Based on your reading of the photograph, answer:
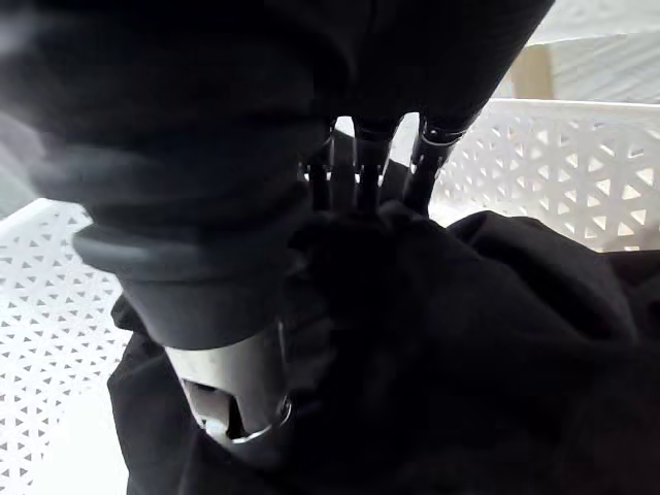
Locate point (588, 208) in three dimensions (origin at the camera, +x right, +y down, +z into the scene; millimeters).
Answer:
(137, -26, 159)

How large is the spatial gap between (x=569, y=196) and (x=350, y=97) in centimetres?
16.0

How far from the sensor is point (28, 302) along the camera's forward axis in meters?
0.185

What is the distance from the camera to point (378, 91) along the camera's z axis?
68 mm

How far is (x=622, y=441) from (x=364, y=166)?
12.2cm

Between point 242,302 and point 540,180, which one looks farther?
point 540,180

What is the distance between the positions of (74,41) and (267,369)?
63 mm

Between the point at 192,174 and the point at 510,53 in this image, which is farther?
the point at 510,53

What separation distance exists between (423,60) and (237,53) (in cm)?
3.9

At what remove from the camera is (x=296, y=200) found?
62 mm

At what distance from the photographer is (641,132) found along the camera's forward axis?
129mm

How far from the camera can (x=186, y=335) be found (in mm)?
62

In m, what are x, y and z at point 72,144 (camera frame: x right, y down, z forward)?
(-0.035, -0.016, 0.043)

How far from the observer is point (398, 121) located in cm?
10.5

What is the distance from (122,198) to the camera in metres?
0.048

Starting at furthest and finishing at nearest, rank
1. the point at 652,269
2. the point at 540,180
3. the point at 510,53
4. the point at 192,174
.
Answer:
the point at 540,180, the point at 652,269, the point at 510,53, the point at 192,174

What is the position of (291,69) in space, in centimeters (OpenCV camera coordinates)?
(-0.4, -2.8, 4.7)

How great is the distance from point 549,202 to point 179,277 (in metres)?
0.199

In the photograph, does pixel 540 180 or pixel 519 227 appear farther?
pixel 540 180

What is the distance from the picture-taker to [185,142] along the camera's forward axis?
0.044 metres

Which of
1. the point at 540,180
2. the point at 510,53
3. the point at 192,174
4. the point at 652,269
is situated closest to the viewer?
the point at 192,174

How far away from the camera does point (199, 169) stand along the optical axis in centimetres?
4.7
